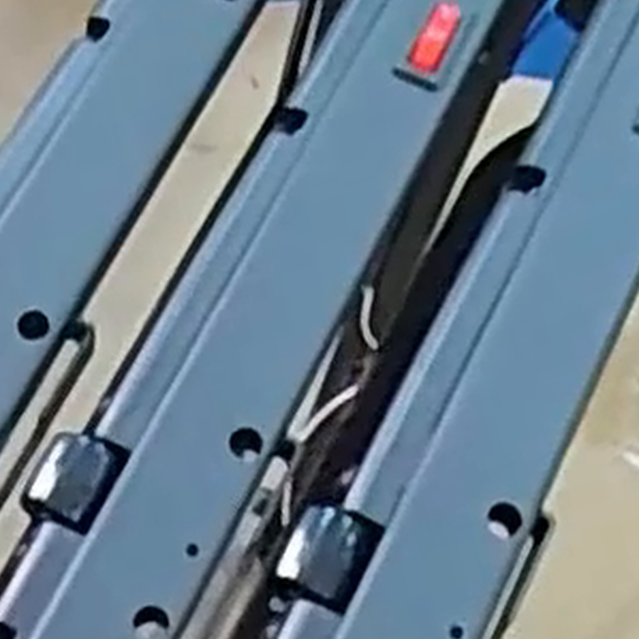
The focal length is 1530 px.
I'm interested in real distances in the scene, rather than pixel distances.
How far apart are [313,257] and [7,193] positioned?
0.281 ft

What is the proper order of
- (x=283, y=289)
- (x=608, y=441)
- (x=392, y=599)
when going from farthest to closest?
(x=608, y=441) > (x=283, y=289) > (x=392, y=599)

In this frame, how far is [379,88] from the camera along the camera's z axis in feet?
1.393

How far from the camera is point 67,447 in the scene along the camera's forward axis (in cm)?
37.6

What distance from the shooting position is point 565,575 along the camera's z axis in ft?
1.651

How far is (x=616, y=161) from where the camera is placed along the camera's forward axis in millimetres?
415

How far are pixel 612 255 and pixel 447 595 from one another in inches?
4.05

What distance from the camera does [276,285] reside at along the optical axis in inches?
15.49

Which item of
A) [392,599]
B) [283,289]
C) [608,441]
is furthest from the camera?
[608,441]

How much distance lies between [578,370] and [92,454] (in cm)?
12.2

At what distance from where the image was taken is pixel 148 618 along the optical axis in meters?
0.356

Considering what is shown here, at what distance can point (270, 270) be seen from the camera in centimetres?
39.7

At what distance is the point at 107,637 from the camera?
354 millimetres

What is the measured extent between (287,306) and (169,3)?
10.5 centimetres

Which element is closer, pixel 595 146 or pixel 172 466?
pixel 172 466

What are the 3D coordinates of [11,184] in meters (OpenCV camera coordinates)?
(-0.084, -0.037, 0.411)

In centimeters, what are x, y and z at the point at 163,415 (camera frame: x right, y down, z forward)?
(-3.9, 2.4, 37.6)

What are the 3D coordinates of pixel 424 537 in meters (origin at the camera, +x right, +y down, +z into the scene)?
(0.024, 0.051, 0.362)

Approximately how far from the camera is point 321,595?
0.357 m

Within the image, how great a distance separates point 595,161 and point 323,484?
115 millimetres

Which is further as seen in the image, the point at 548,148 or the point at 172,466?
the point at 548,148

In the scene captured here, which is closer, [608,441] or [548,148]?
[548,148]
